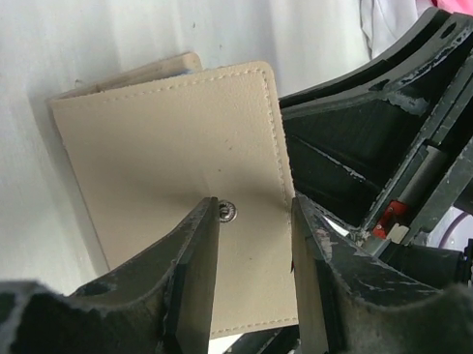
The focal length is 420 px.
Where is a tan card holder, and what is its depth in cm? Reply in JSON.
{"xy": [172, 132], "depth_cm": 14.4}
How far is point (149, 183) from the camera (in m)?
0.150
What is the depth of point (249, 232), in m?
0.154
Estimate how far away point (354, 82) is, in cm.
19.8
